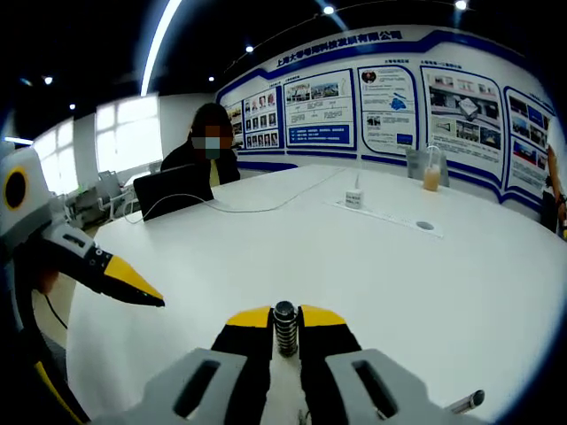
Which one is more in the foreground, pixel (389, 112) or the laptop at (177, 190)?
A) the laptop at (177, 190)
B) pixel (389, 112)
A)
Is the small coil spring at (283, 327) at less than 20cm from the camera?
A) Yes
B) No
A)
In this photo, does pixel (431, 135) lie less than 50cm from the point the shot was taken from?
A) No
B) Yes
A)
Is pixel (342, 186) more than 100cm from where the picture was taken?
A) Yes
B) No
B)
